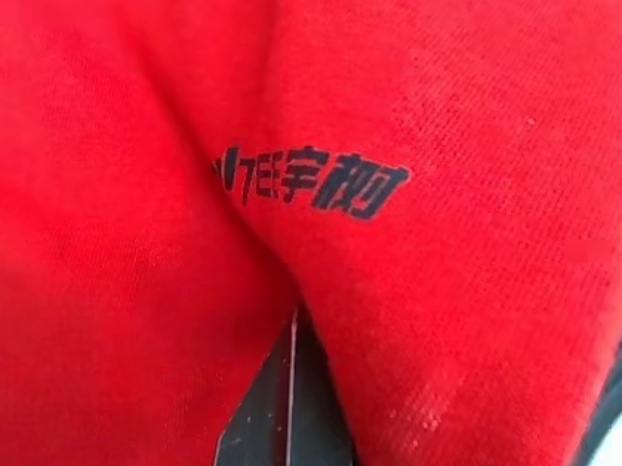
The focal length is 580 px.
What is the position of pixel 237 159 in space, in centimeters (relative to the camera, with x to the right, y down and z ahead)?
(-1.1, -1.1, 9.1)

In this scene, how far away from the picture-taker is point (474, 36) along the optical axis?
7.3 cm

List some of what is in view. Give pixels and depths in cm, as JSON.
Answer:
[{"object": "t-shirt", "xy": [446, 77], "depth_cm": 7.1}]

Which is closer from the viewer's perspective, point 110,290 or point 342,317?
point 342,317

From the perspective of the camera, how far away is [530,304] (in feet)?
0.192

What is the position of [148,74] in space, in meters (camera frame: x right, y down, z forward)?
(-0.028, -0.028, 0.102)

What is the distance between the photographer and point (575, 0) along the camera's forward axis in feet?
0.250

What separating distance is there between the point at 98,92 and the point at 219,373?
0.173ft

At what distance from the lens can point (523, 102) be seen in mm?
69

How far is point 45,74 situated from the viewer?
4.00 inches

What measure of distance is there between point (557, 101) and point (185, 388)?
0.071 metres

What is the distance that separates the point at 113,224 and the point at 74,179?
0.034 ft

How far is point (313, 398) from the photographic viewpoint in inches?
2.52

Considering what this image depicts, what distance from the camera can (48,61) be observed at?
10.2cm

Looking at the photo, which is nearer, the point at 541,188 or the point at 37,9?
the point at 541,188

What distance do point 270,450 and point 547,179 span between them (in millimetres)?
42

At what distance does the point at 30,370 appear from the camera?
3.65 inches
